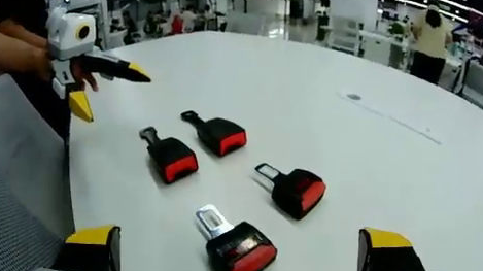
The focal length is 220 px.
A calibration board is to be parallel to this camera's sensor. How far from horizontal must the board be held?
roughly 57°
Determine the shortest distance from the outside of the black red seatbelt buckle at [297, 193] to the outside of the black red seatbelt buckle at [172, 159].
roughly 7.3 cm
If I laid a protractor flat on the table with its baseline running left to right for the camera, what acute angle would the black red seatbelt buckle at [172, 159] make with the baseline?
roughly 44°
